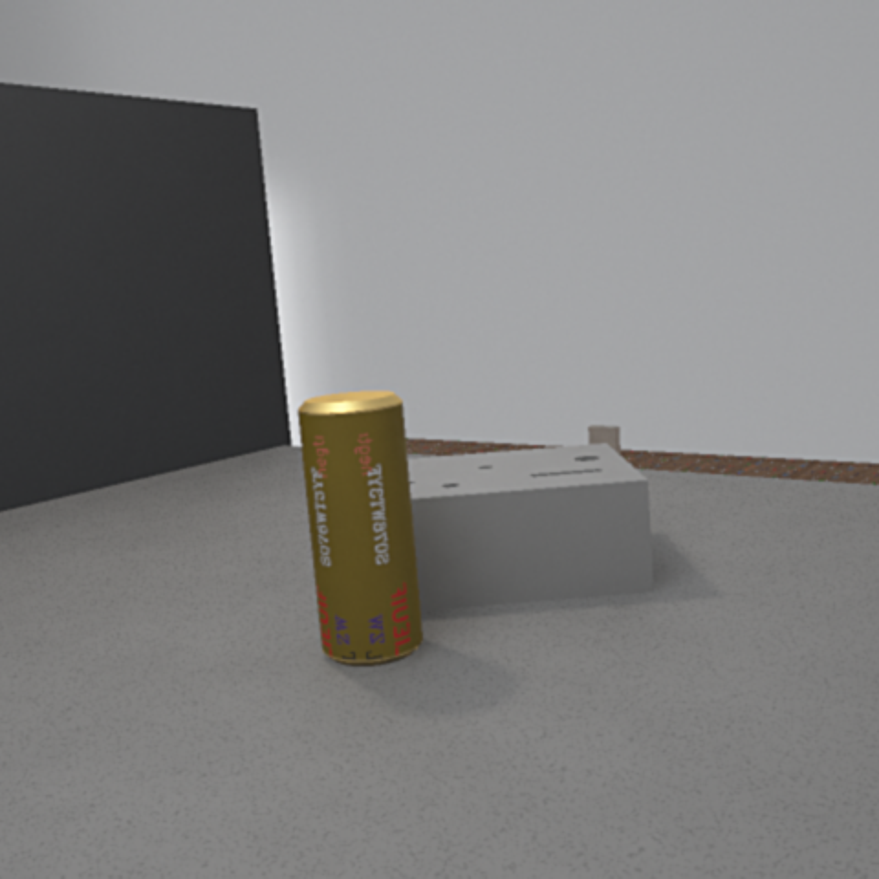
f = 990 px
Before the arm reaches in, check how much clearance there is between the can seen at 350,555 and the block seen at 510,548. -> 31 millimetres
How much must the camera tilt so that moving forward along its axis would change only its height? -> 81 degrees
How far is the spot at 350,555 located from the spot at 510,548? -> 121 millimetres
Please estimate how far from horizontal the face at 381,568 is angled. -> 90 degrees
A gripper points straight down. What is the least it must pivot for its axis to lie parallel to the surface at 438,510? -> 0 degrees
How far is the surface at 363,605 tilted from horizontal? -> 90 degrees
